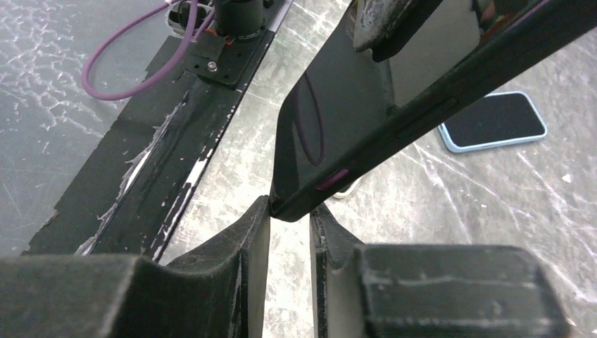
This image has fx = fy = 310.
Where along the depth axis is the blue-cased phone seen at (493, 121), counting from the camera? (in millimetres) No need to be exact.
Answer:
404 millimeters
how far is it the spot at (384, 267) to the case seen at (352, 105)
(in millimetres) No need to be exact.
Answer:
75 millimeters
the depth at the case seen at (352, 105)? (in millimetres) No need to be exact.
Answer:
101 millimeters
